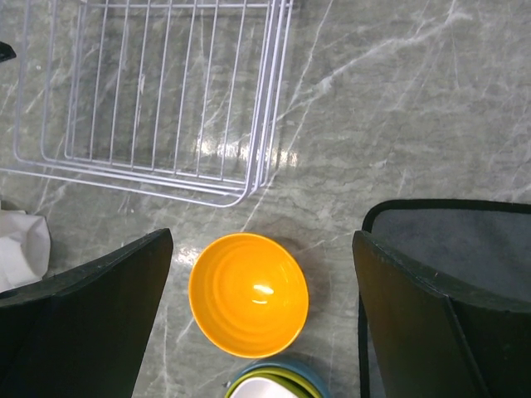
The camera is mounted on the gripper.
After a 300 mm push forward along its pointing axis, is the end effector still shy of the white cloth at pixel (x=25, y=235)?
No.
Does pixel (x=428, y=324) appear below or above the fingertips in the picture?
Below.
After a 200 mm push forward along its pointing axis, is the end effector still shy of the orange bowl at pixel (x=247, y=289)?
No.
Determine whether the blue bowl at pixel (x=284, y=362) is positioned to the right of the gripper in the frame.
Yes.
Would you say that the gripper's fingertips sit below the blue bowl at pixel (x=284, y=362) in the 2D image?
No.
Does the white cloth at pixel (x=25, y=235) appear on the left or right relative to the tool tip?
left
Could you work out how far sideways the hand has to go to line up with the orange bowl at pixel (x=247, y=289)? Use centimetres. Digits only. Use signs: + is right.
-2.2
